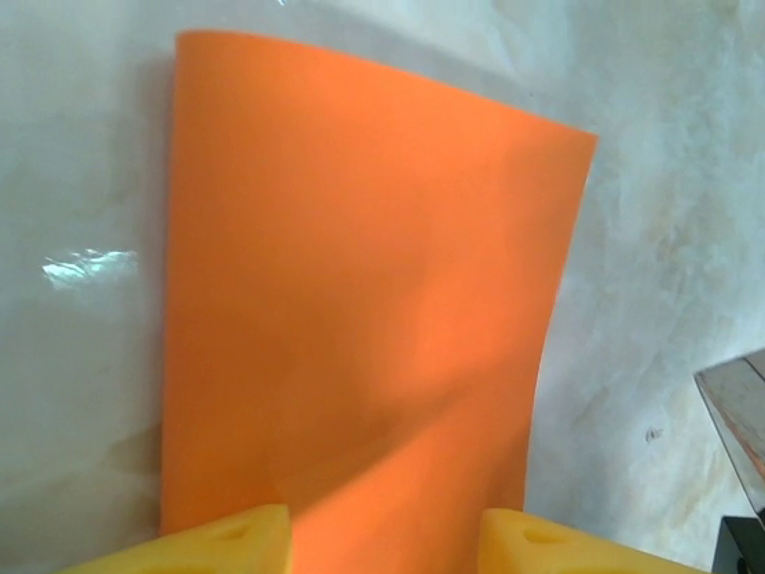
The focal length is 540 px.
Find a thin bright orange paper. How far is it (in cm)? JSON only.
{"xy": [373, 216], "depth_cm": 9.2}
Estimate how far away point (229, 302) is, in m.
0.078
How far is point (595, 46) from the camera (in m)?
0.139
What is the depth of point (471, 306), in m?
0.115
